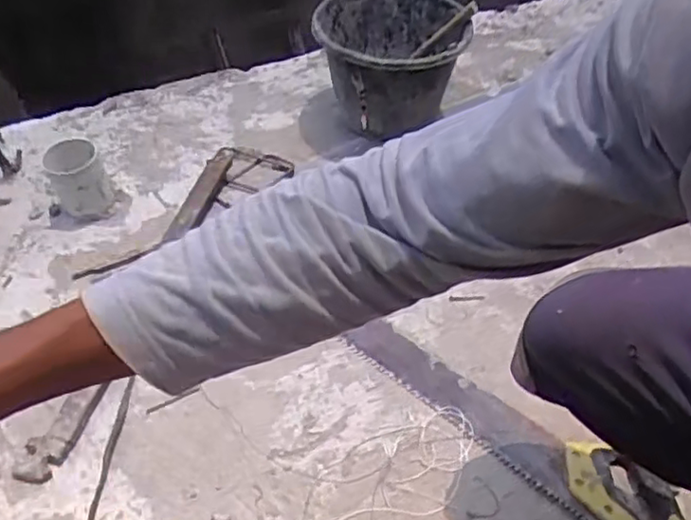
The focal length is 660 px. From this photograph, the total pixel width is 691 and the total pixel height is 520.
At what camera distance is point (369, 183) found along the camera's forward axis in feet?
1.216

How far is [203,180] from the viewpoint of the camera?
1133 millimetres

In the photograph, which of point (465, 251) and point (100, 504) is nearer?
point (465, 251)

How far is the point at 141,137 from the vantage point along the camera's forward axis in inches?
50.99

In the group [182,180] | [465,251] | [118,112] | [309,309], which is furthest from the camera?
[118,112]

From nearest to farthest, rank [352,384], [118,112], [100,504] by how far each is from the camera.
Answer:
[100,504] → [352,384] → [118,112]

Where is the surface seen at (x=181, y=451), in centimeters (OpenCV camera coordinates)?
(-21.0, 24.5, 84.0)

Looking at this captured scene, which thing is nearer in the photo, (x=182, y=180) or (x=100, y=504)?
(x=100, y=504)

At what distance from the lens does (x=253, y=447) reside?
850 millimetres

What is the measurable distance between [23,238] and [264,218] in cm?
87.2

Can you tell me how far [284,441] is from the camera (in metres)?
0.862

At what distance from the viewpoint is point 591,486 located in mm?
800

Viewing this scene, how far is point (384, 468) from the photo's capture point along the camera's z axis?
0.826 m

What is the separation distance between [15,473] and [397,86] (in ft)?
2.769

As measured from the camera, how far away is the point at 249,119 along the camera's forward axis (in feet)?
4.308

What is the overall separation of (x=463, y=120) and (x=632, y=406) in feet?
1.116

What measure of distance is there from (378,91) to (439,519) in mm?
731

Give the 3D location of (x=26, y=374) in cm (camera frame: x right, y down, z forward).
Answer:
(-16.8, 6.0, 34.7)

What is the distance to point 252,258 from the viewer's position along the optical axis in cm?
36.5

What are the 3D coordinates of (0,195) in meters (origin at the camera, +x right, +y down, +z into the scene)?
(-0.600, -0.113, 1.156)

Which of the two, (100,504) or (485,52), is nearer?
(100,504)

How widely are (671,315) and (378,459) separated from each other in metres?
0.437

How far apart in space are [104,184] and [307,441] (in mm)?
570
